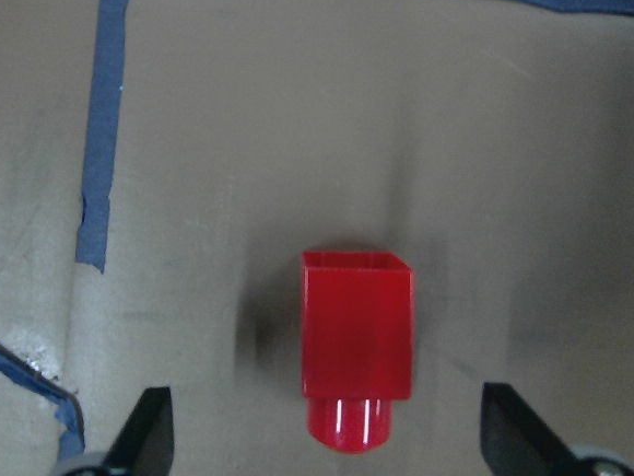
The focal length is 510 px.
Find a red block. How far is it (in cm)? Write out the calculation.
Position in the image: (357, 349)
Edges: (357, 253), (357, 451)
Size in the image = 451 − 253 = 198 px
Real size ≈ 5.9 cm
Distance = focal length × real size / size in the image = 510 × 5.9 / 198 = 15.2 cm
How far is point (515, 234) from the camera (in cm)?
17.2
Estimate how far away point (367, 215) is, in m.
0.172
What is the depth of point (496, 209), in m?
0.171
